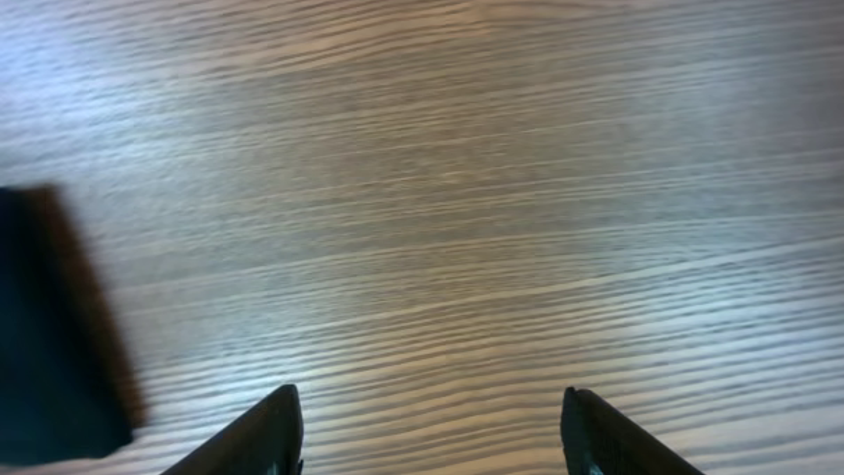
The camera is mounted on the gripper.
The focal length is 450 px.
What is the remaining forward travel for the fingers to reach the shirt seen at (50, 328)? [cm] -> 10.9 cm
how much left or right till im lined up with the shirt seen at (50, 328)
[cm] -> 19.2 cm to the left
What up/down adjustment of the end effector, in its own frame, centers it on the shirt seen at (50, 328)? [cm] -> 5.8 cm down
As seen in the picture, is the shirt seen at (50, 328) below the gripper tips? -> no
